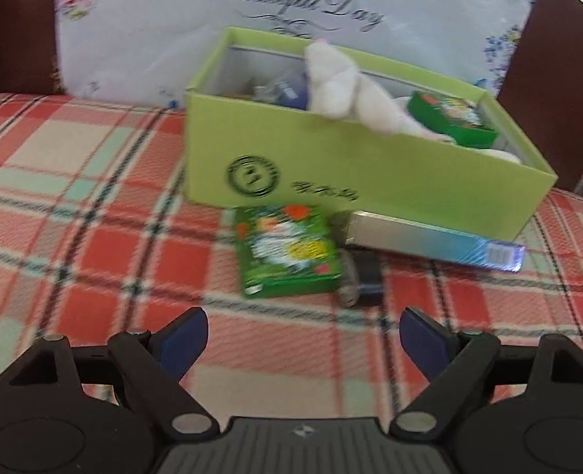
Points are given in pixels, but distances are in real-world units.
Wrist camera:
Q1. Distance from the spot at pixel [495, 346] to the spot at pixel [238, 9]?
A1. About 33.9 cm.

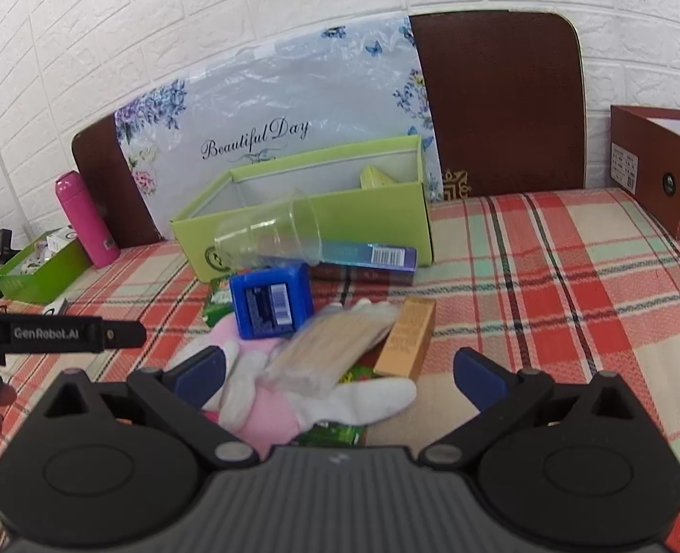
Q2. Distance from the spot at pixel [363, 137] to the spot at pixel [436, 452]?
A2. About 42.4 cm.

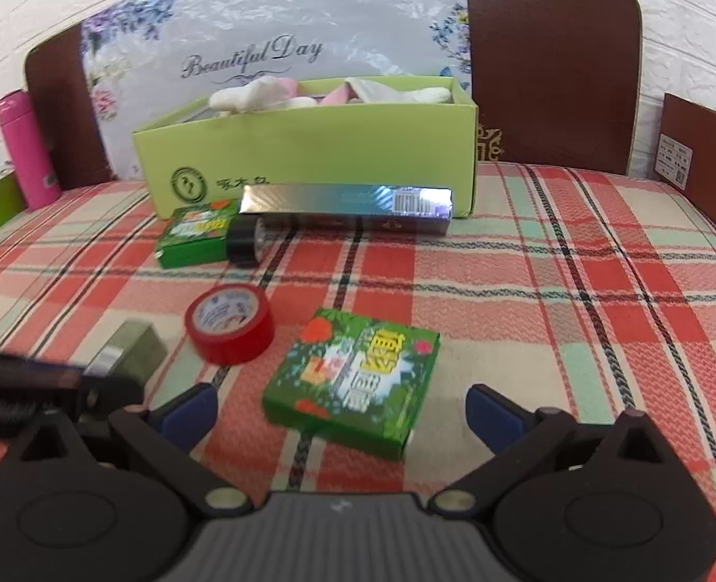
Q3. Distance from the spot at pixel [259, 353] to the spot at pixel [117, 22]?
A3. About 46.9 cm.

